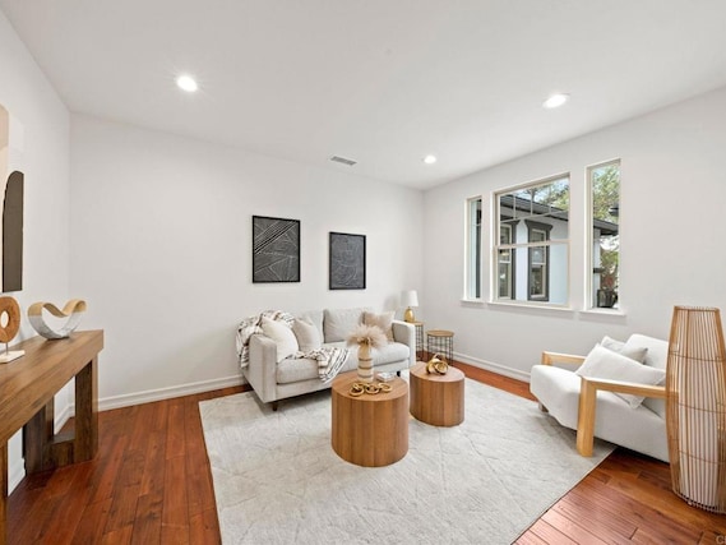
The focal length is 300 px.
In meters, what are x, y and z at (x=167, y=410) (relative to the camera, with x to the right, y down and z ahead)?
(-1.83, 1.29, 2.67)

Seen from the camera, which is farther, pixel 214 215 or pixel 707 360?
pixel 214 215

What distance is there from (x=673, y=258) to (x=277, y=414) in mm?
3686

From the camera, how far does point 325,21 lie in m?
1.70

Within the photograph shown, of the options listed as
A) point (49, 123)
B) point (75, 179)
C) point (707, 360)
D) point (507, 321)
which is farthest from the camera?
point (507, 321)

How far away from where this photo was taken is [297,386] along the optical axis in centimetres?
272

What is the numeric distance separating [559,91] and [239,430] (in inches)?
146

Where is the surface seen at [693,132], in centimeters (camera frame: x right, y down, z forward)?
(267, -114, 259)

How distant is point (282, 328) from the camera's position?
2.93m

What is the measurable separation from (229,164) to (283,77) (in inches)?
58.0

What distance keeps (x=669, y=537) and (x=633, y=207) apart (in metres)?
2.56

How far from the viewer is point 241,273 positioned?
3.35 meters

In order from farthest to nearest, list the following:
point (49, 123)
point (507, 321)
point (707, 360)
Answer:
point (507, 321) → point (49, 123) → point (707, 360)

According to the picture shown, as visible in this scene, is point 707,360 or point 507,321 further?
point 507,321

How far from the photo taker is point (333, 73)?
214 centimetres

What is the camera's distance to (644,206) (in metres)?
2.85

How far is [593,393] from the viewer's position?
7.10 ft

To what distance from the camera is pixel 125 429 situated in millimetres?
2316

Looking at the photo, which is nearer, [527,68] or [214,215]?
[527,68]

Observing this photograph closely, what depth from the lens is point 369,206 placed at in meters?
4.43

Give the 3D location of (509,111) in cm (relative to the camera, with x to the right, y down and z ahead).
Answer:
(128, -142, 272)

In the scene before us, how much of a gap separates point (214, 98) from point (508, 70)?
7.45ft

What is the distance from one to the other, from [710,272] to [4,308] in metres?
4.65
